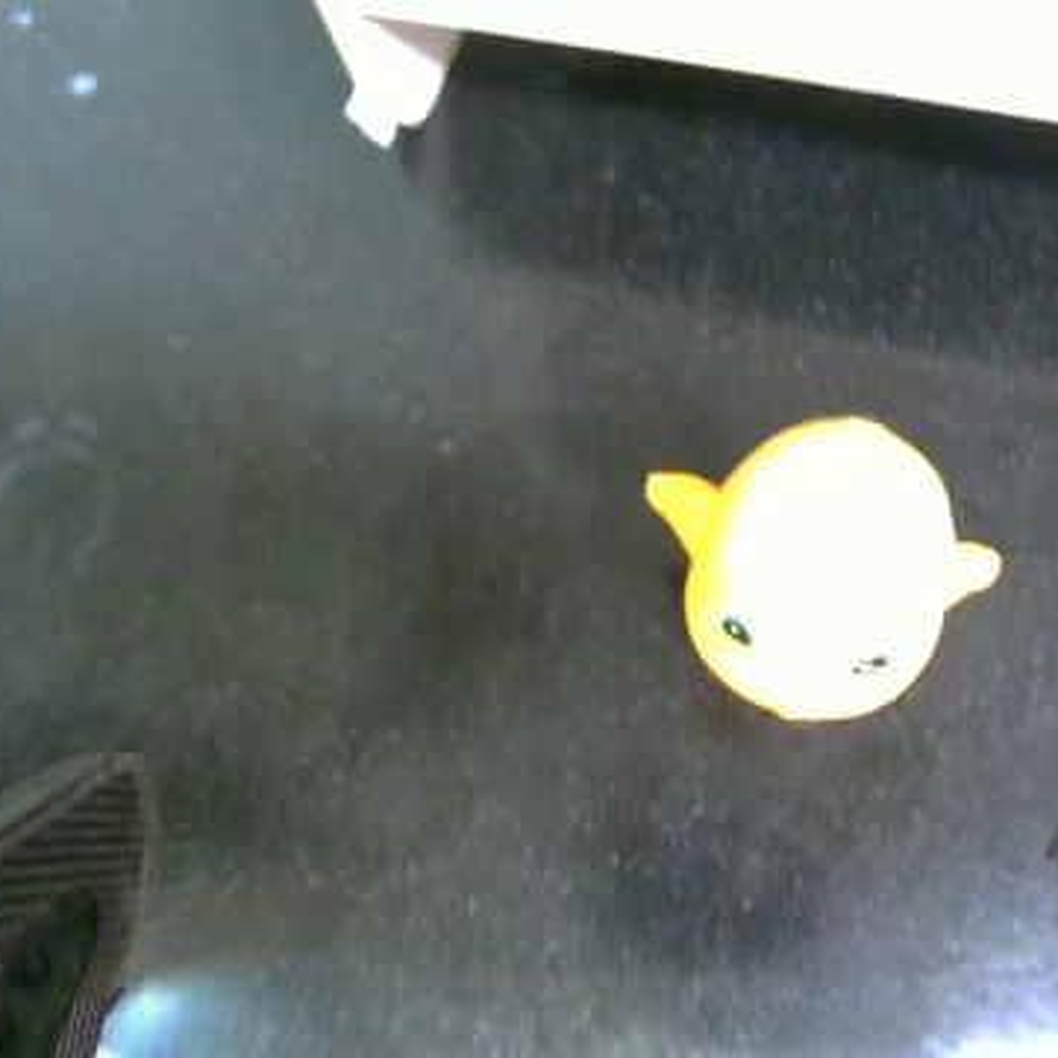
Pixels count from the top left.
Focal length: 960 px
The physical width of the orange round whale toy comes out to 7cm.
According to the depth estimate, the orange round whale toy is 21cm from the camera.
